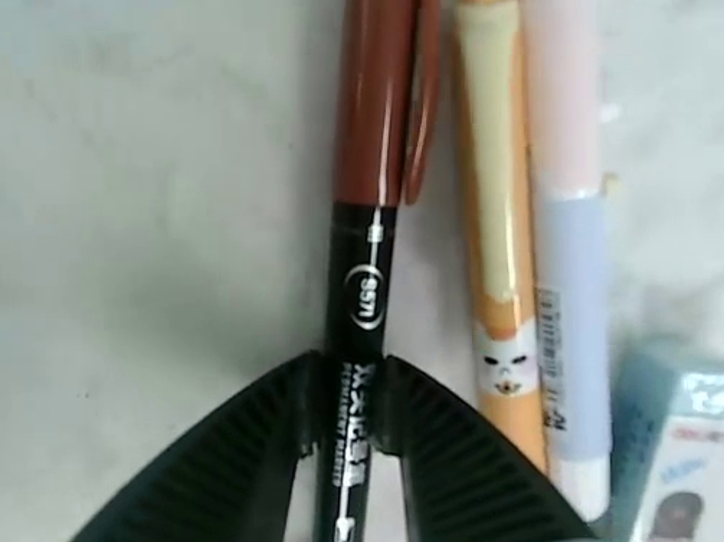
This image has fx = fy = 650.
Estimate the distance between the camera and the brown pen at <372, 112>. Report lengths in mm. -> 104
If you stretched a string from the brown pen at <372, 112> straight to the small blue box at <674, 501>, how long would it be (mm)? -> 86
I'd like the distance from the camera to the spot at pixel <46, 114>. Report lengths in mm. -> 108
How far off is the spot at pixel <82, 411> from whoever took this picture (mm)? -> 119
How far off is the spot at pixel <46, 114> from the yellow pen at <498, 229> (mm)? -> 77
